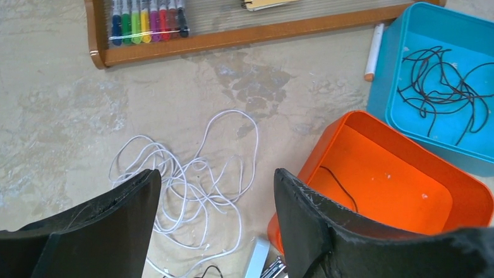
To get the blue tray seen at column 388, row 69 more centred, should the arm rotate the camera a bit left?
no

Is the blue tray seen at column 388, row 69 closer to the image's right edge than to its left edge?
yes

